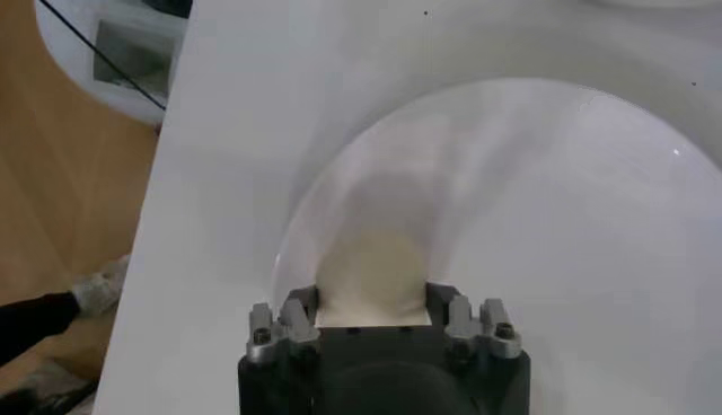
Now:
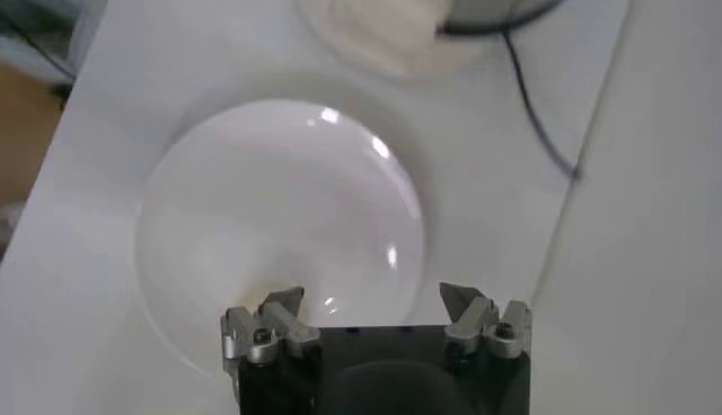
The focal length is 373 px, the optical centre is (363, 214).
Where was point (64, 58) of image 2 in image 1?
[165, 94]
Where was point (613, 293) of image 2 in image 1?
out of view
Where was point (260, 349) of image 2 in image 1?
on the gripper
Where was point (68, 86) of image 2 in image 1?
hidden
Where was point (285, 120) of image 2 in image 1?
[487, 117]
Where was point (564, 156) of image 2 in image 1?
out of view
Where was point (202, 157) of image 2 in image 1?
[356, 198]
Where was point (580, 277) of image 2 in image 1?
out of view
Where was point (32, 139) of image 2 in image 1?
[145, 182]
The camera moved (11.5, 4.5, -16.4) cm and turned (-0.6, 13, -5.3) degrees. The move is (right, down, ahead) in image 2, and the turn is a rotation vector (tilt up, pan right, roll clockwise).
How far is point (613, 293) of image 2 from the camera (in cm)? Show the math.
Same point in image 1: out of view, so can't triangulate
Depth by eye: about 53.3 cm
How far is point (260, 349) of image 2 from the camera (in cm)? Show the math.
Same point in image 1: it moves with the camera, so can't triangulate
Depth by eye: about 14.6 cm
